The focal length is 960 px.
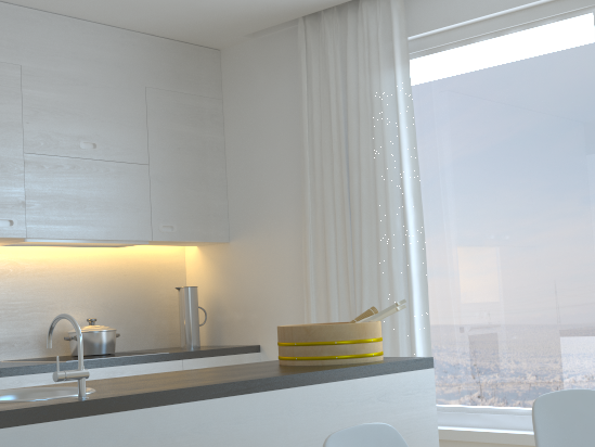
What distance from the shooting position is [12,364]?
4500 mm

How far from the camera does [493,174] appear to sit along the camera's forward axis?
4.62 metres

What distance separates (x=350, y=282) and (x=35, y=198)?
5.37ft

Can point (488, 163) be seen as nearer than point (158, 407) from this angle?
No

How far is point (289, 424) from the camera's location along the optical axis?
288cm

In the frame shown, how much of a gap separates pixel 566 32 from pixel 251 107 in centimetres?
186

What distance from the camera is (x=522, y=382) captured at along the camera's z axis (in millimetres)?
4494

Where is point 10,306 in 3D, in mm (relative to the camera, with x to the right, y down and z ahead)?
(-1491, 431, 4884)

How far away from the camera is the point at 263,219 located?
5.44 metres

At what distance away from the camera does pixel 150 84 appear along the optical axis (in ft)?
17.3

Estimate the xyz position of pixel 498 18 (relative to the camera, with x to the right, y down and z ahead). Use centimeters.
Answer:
(94, -96, 459)

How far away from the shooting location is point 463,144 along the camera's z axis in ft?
15.5

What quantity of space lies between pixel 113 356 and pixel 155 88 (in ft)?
5.01

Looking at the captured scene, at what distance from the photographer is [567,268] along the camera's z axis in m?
4.37

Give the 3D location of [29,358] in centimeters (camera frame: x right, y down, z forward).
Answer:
(-140, 71, 494)

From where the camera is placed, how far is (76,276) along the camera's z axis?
522 centimetres

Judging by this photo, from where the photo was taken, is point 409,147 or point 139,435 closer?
point 139,435

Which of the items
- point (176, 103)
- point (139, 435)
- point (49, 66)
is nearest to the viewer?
point (139, 435)

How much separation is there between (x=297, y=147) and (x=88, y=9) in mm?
1343

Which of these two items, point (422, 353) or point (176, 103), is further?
point (176, 103)

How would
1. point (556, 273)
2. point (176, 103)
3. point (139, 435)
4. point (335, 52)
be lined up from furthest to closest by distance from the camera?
point (176, 103), point (335, 52), point (556, 273), point (139, 435)

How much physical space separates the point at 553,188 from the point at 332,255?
3.87 ft

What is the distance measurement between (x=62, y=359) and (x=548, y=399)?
276 cm
